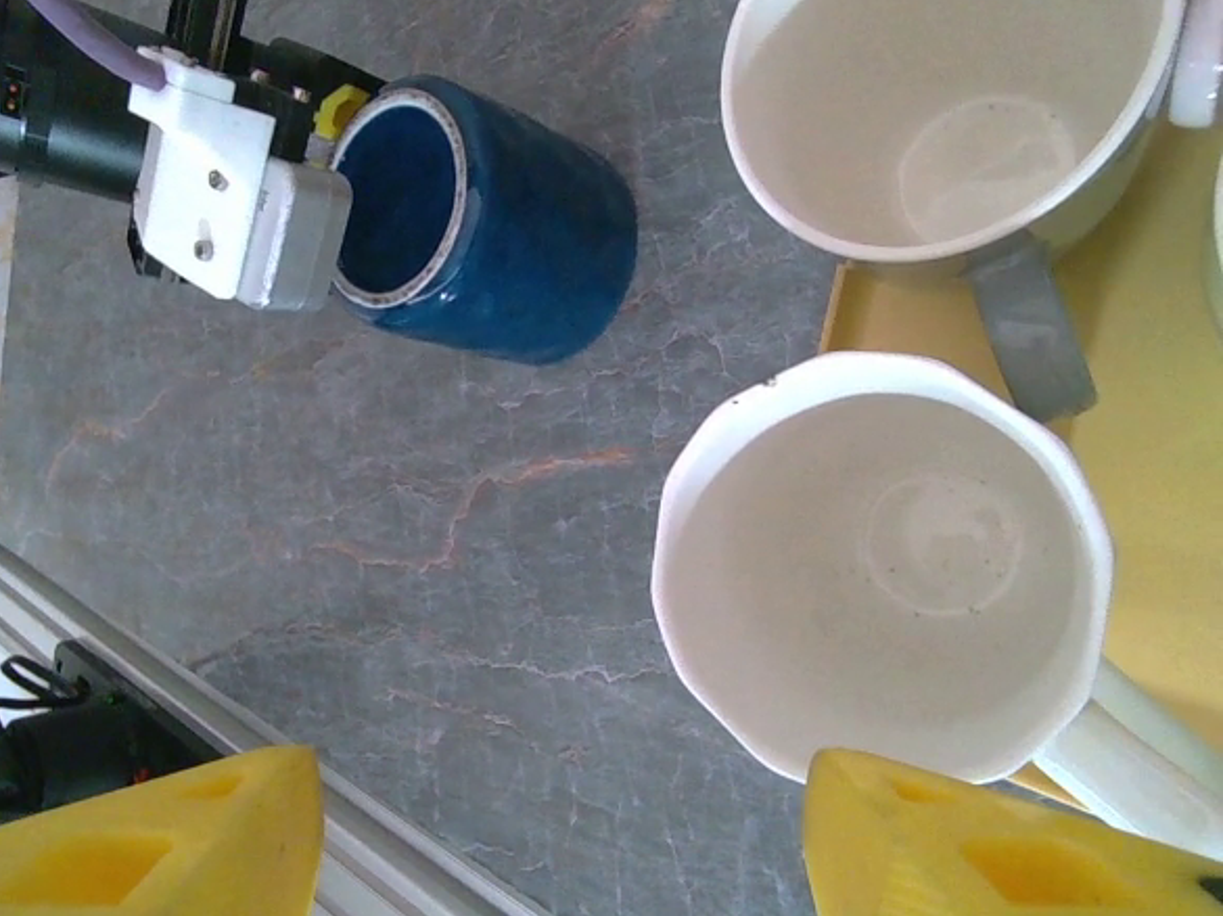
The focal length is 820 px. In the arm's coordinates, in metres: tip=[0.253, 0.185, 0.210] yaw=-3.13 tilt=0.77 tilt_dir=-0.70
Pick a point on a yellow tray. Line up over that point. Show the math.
Yellow tray: at (1150, 442)
Where the gripper would land: (926, 607)
Gap right in the picture ≈ 0.054 m
Gap up in the picture ≈ 0.046 m
Picture right, in the arm's axes = (cos(yaw), sin(yaw)) = (cos(-3.13), sin(-3.13)) = (-1.000, -0.012)
Picture up, in the arm's axes = (-sin(yaw), cos(yaw)) = (0.012, -1.000)
Move = gap right × picture right + gap up × picture up = 0.054 × (-1.000, -0.012) + 0.046 × (0.012, -1.000) = (-0.053, -0.047) m
Target = tip + move = (0.253, 0.185) + (-0.053, -0.047) = (0.200, 0.138) m
Length of the move = √((-0.053)² + (-0.047)²) = 0.071 m
Lined up already (within 0.02 m)? 0.071 ≥ 0.02, so no
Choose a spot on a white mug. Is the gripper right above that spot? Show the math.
White mug: at (881, 569)
Where the gripper would land: (926, 607)
Gap right in the picture ≈ -0.014 m
Gap up in the picture ≈ 0.010 m
Picture right, in the arm's axes = (cos(yaw), sin(yaw)) = (cos(-3.13), sin(-3.13)) = (-1.000, -0.012)
Picture up, in the arm's axes = (-sin(yaw), cos(yaw)) = (0.012, -1.000)
Move = gap right × picture right + gap up × picture up = -0.014 × (-1.000, -0.012) + 0.010 × (0.012, -1.000) = (0.014, -0.010) m
Target = tip + move = (0.253, 0.185) + (0.014, -0.010) = (0.267, 0.175) m
Length of the move = √(0.014² + (-0.010)²) = 0.017 m
Lined up (within 0.02 m)? 0.017 < 0.02, so yes
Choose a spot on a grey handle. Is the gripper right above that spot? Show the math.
Grey handle: at (1025, 316)
Where the gripper would land: (926, 607)
Gap right in the picture ≈ 0.035 m
Gap up in the picture ≈ 0.068 m
Picture right, in the arm's axes = (cos(yaw), sin(yaw)) = (cos(-3.13), sin(-3.13)) = (-1.000, -0.012)
Picture up, in the arm's axes = (-sin(yaw), cos(yaw)) = (0.012, -1.000)
Move = gap right × picture right + gap up × picture up = 0.035 × (-1.000, -0.012) + 0.068 × (0.012, -1.000) = (-0.034, -0.068) m
Target = tip + move = (0.253, 0.185) + (-0.034, -0.068) = (0.219, 0.117) m
Length of the move = √((-0.034)² + (-0.068)²) = 0.076 m
Lined up (within 0.02 m)? 0.076 ≥ 0.02, so no
